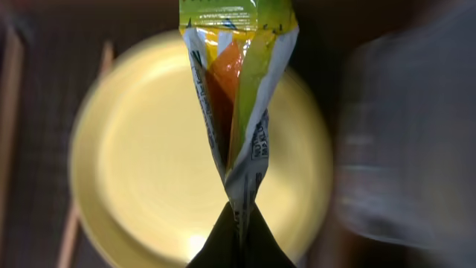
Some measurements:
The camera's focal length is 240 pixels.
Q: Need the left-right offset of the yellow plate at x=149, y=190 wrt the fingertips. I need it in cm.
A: Left 7 cm.
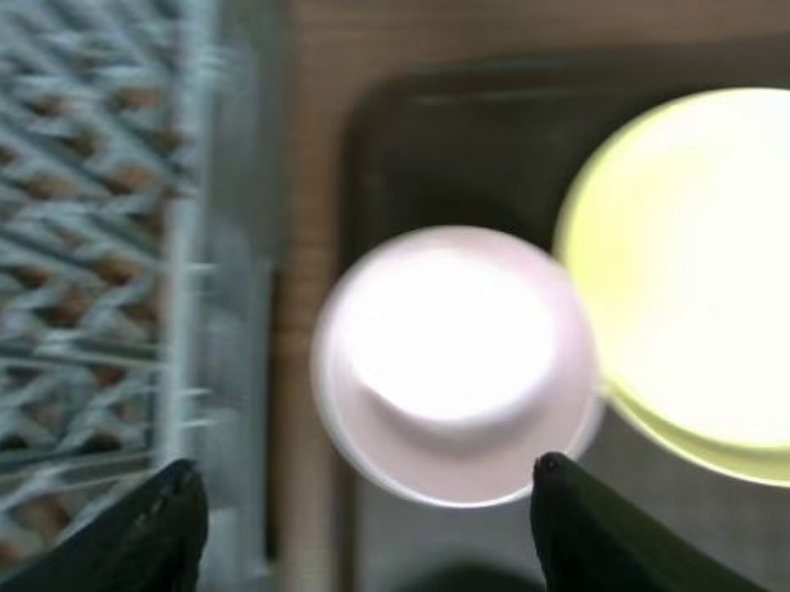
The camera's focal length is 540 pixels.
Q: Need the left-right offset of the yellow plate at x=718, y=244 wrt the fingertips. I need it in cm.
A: Right 18 cm.
